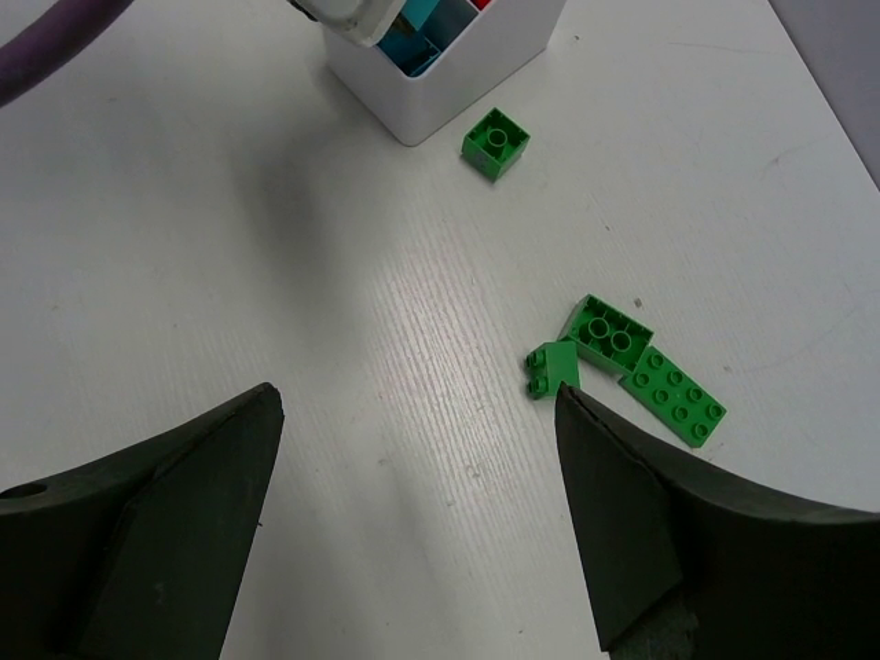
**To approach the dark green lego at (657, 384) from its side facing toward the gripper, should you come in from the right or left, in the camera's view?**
Left.

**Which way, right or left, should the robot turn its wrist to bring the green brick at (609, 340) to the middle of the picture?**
Right.

